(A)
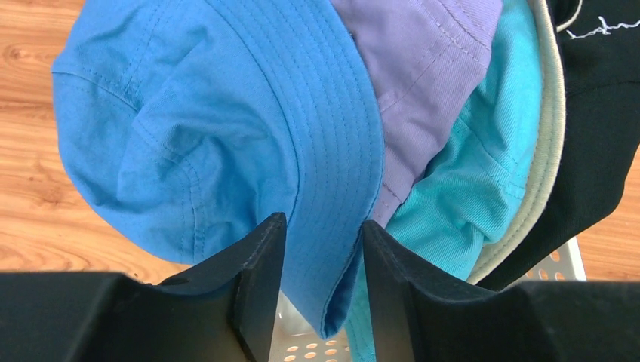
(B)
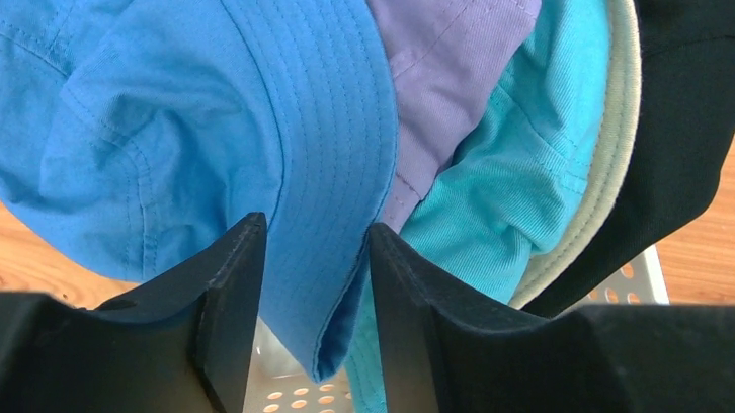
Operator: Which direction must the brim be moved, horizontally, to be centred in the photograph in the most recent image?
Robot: left
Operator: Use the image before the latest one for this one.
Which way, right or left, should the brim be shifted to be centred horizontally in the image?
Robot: left
